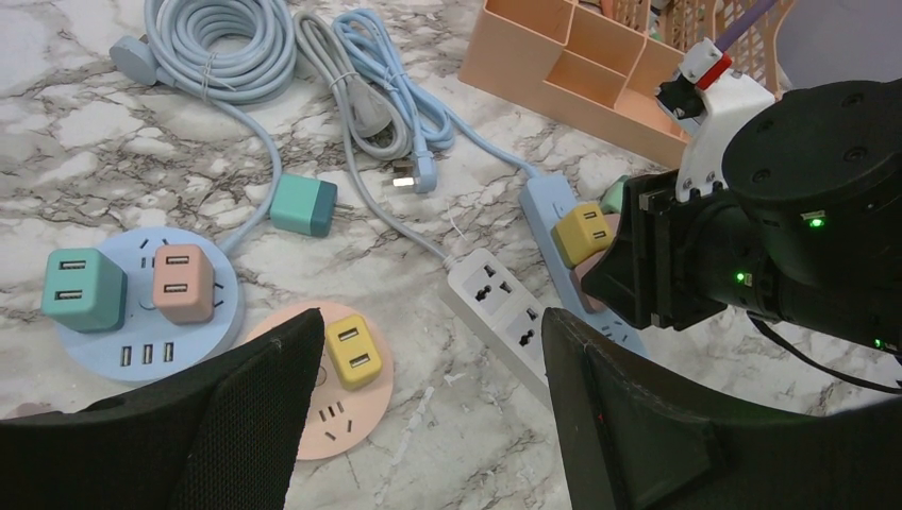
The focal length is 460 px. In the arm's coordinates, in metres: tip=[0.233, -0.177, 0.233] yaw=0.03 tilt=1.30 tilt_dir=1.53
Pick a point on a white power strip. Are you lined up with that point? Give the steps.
White power strip: at (486, 296)
Going straight down, the gripper lands at: (370, 395)
Gap right in the image ≈ 0.087 m
Gap up in the image ≈ 0.079 m
Image right, in the arm's axes = (cos(yaw), sin(yaw)) = (cos(0.03), sin(0.03)) = (1.000, 0.030)
Image up, in the arm's axes = (-sin(yaw), cos(yaw)) = (-0.030, 1.000)
Move = gap right · image right + gap up · image up = 0.087 · (1.000, 0.030) + 0.079 · (-0.030, 1.000) = (0.085, 0.082) m
Target = tip + move = (0.233, -0.177) + (0.085, 0.082) = (0.318, -0.095) m
Distance to move = √(0.085² + 0.082²) = 0.118 m
Lined up (within 0.02 m)? 0.118 ≥ 0.02, so no
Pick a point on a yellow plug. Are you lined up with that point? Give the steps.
Yellow plug: at (355, 358)
Going straight down, the gripper lands at: (370, 395)
Gap right in the image ≈ -0.015 m
Gap up in the image ≈ 0.016 m
Image right, in the arm's axes = (cos(yaw), sin(yaw)) = (cos(0.03), sin(0.03)) = (1.000, 0.030)
Image up, in the arm's axes = (-sin(yaw), cos(yaw)) = (-0.030, 1.000)
Move = gap right · image right + gap up · image up = -0.015 · (1.000, 0.030) + 0.016 · (-0.030, 1.000) = (-0.015, 0.016) m
Target = tip + move = (0.233, -0.177) + (-0.015, 0.016) = (0.218, -0.161) m
Distance to move = √((-0.015)² + 0.016²) = 0.022 m
Lined up (within 0.02 m)? 0.022 ≥ 0.02, so no
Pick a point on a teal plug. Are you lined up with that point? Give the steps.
Teal plug: at (83, 302)
Going straight down, the gripper lands at: (370, 395)
Gap right in the image ≈ -0.167 m
Gap up in the image ≈ 0.039 m
Image right, in the arm's axes = (cos(yaw), sin(yaw)) = (cos(0.03), sin(0.03)) = (1.000, 0.030)
Image up, in the arm's axes = (-sin(yaw), cos(yaw)) = (-0.030, 1.000)
Move = gap right · image right + gap up · image up = -0.167 · (1.000, 0.030) + 0.039 · (-0.030, 1.000) = (-0.168, 0.034) m
Target = tip + move = (0.233, -0.177) + (-0.168, 0.034) = (0.065, -0.143) m
Distance to move = √((-0.168)² + 0.034²) = 0.171 m
Lined up (within 0.02 m)? 0.171 ≥ 0.02, so no
